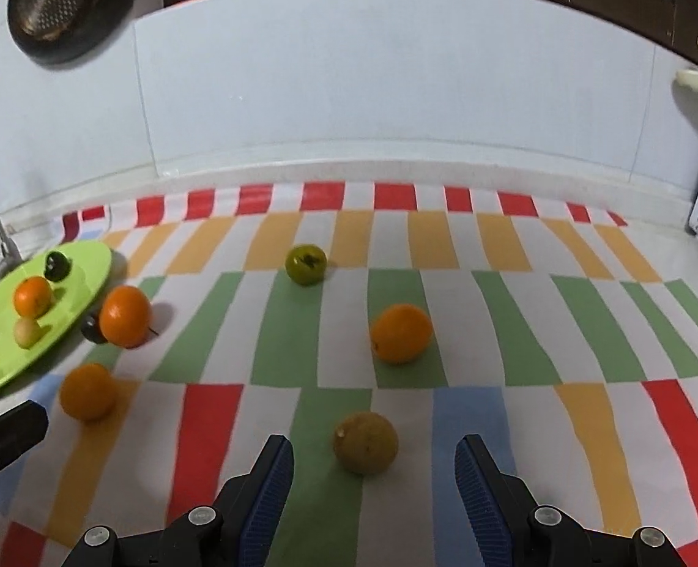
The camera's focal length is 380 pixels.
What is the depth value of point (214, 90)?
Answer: Around 353 millimetres
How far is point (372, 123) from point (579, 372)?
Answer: Around 311 millimetres
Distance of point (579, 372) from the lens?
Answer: Around 190 millimetres
